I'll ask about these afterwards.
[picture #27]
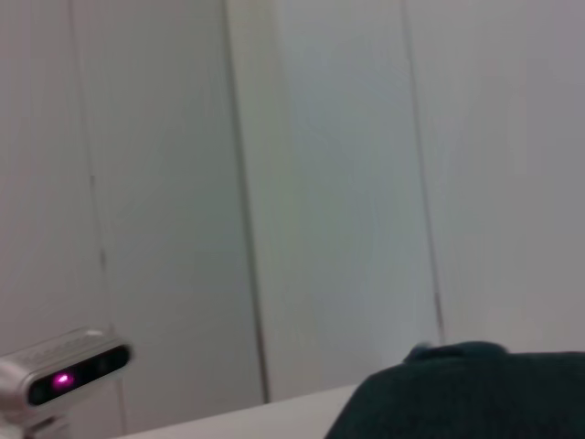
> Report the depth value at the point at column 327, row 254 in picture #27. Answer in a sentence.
The camera sees the point at column 327, row 254 in picture #27 at a depth of 39.4 inches.
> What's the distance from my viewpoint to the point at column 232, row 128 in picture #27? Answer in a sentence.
The camera is separated from the point at column 232, row 128 in picture #27 by 59.3 inches.
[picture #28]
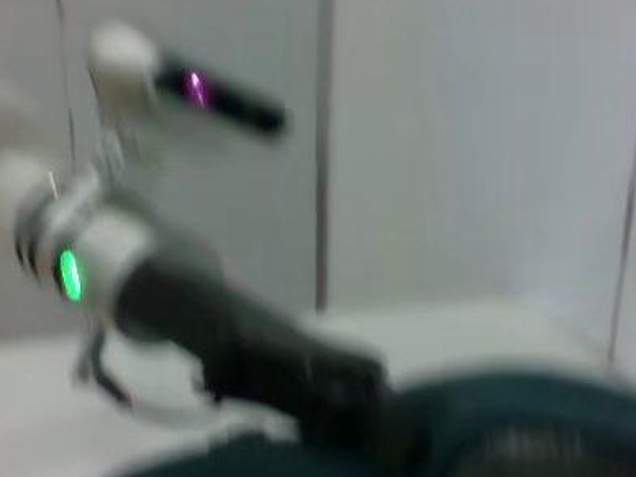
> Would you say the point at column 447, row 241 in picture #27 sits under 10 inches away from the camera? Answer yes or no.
no
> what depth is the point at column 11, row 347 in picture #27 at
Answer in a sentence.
From where the picture was taken, the point at column 11, row 347 in picture #27 is about 54.6 inches away.
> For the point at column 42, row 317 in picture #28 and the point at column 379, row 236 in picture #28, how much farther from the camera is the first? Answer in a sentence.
The front-to-back separation from the point at column 379, row 236 in picture #28 back to the point at column 42, row 317 in picture #28 is 10.4 inches.
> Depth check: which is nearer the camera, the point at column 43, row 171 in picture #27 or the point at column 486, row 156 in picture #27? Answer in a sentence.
Of the point at column 43, row 171 in picture #27 and the point at column 486, row 156 in picture #27, the shallower in depth is the point at column 486, row 156 in picture #27.
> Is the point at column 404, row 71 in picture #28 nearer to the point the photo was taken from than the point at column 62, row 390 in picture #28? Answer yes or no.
no
